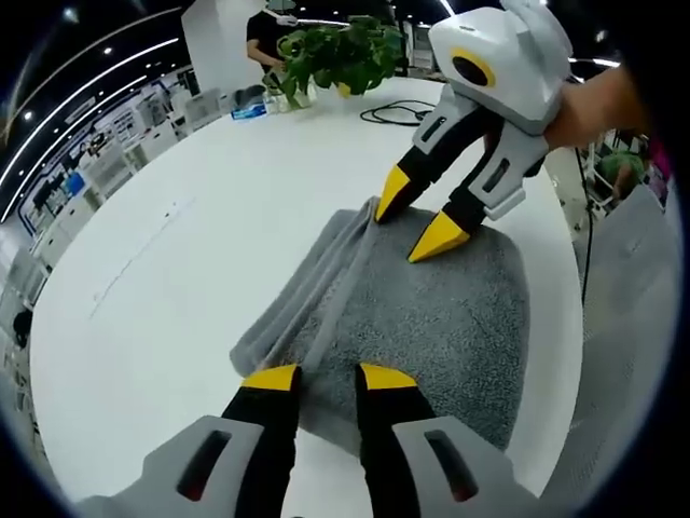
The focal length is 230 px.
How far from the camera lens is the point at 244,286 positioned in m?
0.20

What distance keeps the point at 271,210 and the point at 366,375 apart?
232 millimetres

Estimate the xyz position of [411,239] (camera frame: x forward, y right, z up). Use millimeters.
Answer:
(191, 63, 21)

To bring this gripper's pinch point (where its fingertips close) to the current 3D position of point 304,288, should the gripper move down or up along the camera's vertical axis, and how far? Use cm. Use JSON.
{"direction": "up", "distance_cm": 3.1}

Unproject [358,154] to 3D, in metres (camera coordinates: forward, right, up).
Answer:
(0.348, 0.032, 0.180)

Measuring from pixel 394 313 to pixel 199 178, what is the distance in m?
0.44

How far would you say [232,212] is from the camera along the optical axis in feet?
0.93

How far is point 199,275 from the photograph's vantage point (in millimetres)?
219

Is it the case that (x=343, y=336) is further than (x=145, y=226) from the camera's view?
No

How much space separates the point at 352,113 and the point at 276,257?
50.2 centimetres

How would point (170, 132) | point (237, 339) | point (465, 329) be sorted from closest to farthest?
point (465, 329) → point (237, 339) → point (170, 132)

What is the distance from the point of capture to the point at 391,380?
92 millimetres

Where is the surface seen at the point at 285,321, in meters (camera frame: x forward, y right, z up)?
(0.159, -0.039, -0.042)

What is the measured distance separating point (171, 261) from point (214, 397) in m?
0.19

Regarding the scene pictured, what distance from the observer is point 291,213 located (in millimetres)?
265

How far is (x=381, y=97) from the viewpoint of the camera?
649 mm

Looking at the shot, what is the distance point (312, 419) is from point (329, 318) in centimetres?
7.1

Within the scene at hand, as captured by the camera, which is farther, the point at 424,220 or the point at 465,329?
the point at 424,220

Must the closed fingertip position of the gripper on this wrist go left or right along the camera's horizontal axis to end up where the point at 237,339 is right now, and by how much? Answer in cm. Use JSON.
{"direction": "left", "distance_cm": 8.2}

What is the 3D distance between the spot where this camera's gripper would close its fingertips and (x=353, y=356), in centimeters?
1.9

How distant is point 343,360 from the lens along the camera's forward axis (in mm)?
135

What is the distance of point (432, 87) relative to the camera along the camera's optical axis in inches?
34.28

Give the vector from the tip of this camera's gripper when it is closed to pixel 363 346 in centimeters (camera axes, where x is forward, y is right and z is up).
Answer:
(1.6, 1.9, -0.3)

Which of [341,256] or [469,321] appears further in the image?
[341,256]

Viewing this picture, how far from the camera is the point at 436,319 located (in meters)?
0.15

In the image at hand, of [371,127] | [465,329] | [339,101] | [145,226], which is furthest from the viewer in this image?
[339,101]

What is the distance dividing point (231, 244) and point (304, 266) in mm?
108
